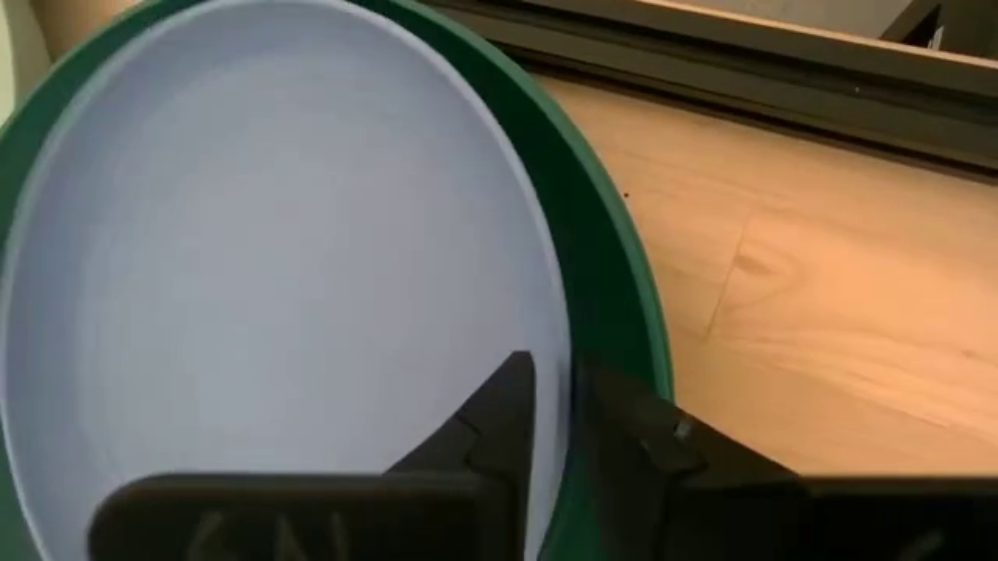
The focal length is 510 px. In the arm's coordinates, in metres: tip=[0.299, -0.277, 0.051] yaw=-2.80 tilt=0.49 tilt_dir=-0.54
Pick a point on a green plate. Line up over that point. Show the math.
Green plate: at (616, 296)
Where the gripper would land: (564, 361)
Offset right in the image ~ 0.011 m
Offset up in the image ~ 0.016 m
Image right, in the arm's axes = (cos(yaw), sin(yaw)) = (cos(-2.80), sin(-2.80)) = (-0.942, -0.335)
Image up, in the arm's axes = (-sin(yaw), cos(yaw)) = (0.335, -0.942)
Move = offset right * image right + offset up * image up = 0.011 * (-0.942, -0.335) + 0.016 * (0.335, -0.942) = (-0.005, -0.019) m
Goal = tip + move = (0.299, -0.277) + (-0.005, -0.019) = (0.294, -0.296) m
Distance to move = sqrt((-0.005)**2 + (-0.019)**2) = 0.01965 m
Already lined up (within 0.02 m)? 0.01965 < 0.02, so yes
